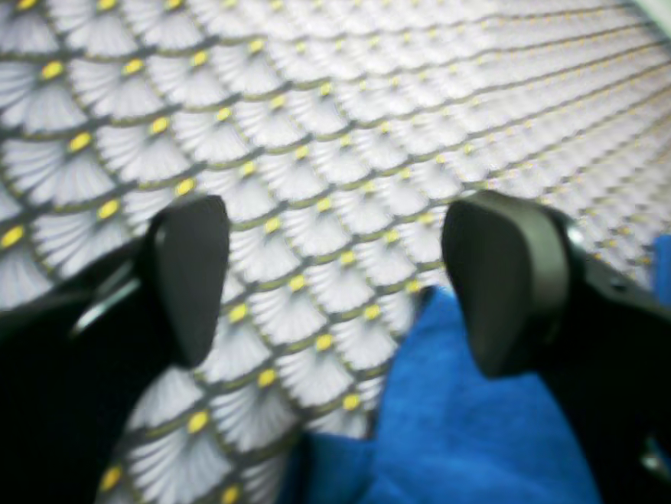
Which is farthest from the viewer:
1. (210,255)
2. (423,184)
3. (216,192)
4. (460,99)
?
(460,99)

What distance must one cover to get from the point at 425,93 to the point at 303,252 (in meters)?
0.137

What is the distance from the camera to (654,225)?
341mm

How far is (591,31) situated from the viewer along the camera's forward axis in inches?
15.73

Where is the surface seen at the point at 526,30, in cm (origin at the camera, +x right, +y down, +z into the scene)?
(15.9, -18.4, 33.7)

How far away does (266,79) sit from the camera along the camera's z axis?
0.656ft

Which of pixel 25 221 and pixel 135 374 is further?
pixel 25 221

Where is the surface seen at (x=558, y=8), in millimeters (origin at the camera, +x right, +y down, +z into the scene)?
(208, -227, 378)

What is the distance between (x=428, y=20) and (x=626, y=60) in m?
0.283

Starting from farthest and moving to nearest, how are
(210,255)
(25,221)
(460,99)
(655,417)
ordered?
1. (460,99)
2. (25,221)
3. (210,255)
4. (655,417)

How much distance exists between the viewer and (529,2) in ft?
1.162

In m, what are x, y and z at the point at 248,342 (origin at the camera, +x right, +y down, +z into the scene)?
(-0.033, 0.035, 0.161)

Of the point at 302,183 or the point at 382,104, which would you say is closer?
the point at 302,183

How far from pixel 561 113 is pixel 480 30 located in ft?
0.311

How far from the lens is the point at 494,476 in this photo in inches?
7.26

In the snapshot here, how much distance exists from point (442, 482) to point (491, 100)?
9.35 inches

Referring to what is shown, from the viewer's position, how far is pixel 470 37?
29.3 centimetres

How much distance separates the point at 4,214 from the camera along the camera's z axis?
0.453ft

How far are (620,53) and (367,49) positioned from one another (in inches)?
13.43

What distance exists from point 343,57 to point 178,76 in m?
0.092

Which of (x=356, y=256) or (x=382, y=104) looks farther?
(x=382, y=104)

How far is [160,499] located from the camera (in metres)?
0.134

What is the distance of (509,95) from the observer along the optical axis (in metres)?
0.296
